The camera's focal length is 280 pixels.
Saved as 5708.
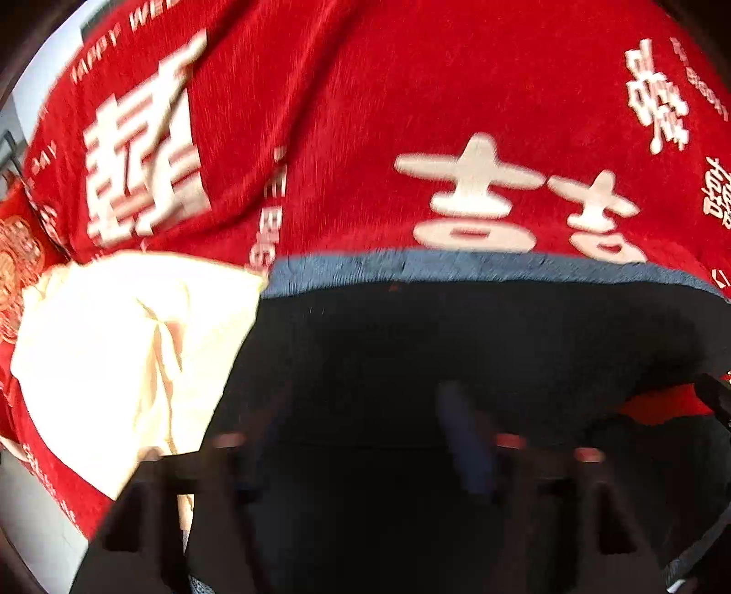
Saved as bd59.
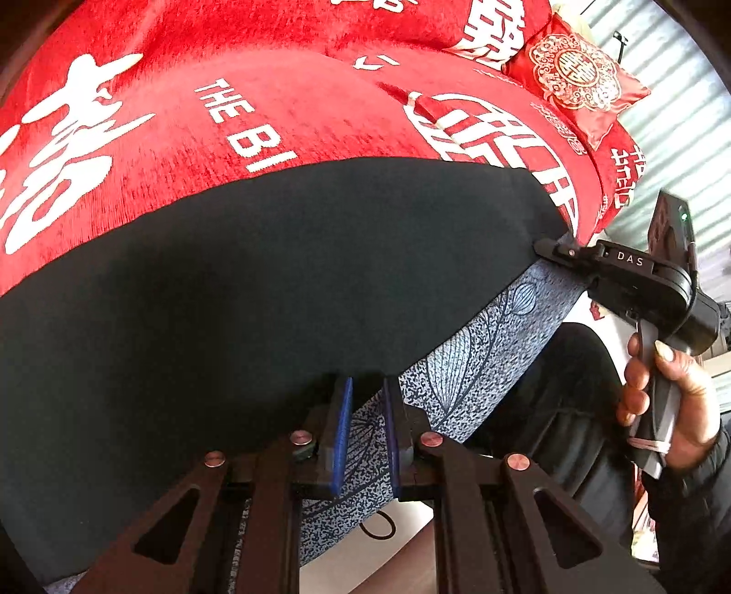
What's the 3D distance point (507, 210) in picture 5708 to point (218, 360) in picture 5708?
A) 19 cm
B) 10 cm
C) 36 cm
C)
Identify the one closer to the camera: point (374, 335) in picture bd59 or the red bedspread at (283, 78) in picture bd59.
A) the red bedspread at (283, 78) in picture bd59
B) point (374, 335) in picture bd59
B)
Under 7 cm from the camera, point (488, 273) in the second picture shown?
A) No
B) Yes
A)
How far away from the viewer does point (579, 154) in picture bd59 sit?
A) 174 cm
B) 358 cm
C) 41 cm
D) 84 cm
C)
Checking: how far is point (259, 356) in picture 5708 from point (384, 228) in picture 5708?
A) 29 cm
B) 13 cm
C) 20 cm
C)
